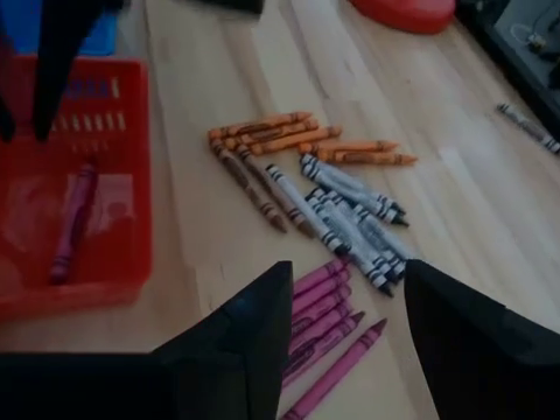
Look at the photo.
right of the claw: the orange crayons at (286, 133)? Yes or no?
no
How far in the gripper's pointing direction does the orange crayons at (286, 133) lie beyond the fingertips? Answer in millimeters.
approximately 213 mm
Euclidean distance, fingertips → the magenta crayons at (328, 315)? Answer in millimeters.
approximately 132 mm
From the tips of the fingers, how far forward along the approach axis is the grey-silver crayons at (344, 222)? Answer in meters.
approximately 0.154 m
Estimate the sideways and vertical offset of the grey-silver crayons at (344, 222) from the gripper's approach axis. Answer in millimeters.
right 10 mm; down 46 mm
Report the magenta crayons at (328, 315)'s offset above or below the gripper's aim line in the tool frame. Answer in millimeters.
down 86 mm
